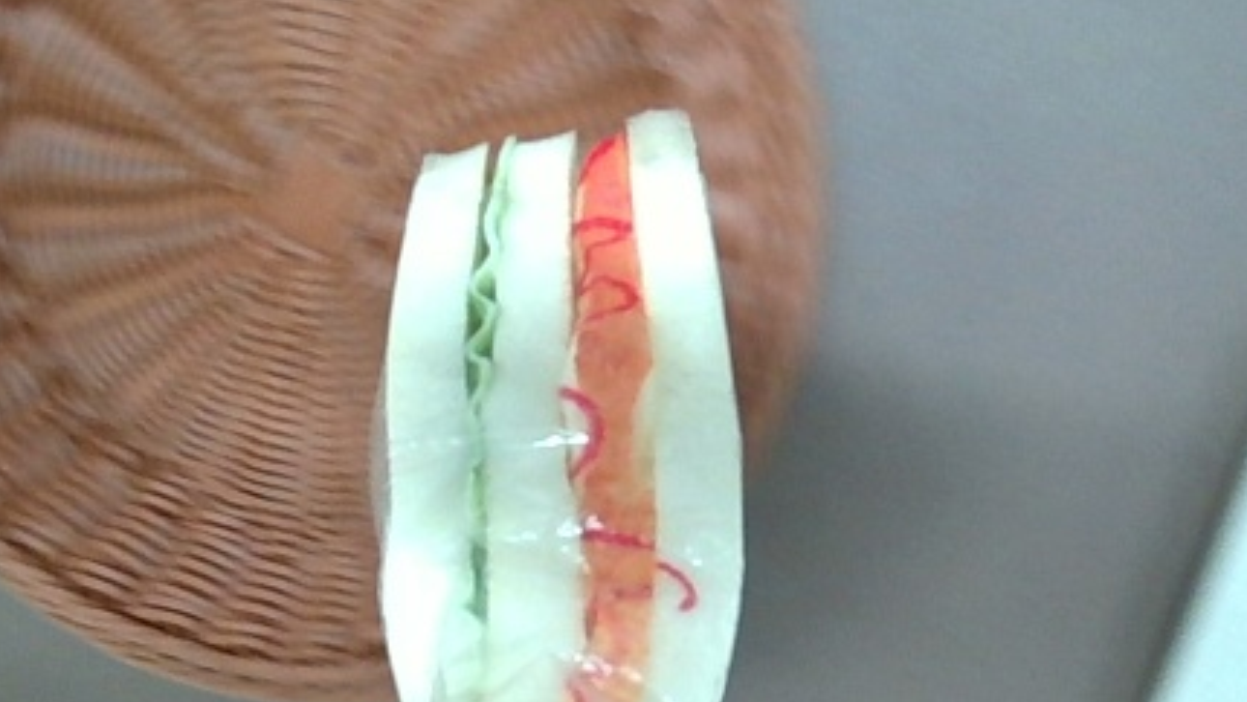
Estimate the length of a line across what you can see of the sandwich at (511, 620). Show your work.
Physical size ≈ 4.6 cm
Opposite edges: (387, 620), (738, 620)
Size in pixels = 738 − 387 = 351 px
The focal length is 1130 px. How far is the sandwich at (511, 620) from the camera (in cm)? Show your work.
Depth = focal length × physical size / size in pixels = 1130 × 4.6 / 351 = 14.8 cm
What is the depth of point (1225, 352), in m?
0.334
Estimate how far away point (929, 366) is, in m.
0.345
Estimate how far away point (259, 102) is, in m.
0.339
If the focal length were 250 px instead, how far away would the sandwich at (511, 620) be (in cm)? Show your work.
Depth = focal length × physical size / size in pixels = 250 × 4.6 / 351 = 3.3 cm
